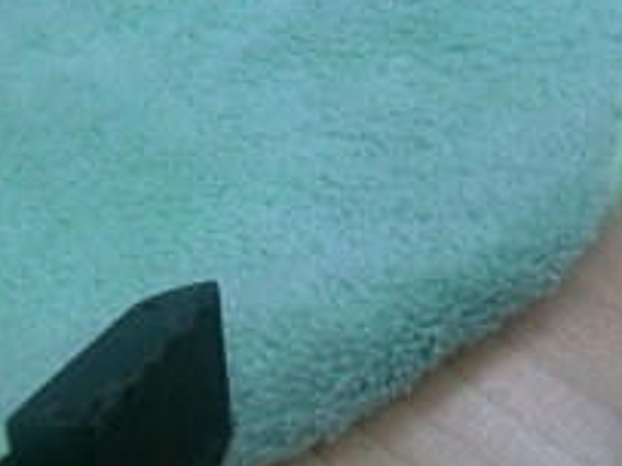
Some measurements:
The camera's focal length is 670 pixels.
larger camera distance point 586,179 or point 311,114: point 311,114
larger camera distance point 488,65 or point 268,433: point 488,65
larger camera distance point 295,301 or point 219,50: point 219,50
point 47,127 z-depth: 18.1 centimetres
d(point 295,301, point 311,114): 5.7 centimetres
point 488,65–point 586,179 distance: 4.0 centimetres
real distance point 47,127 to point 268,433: 10.9 centimetres
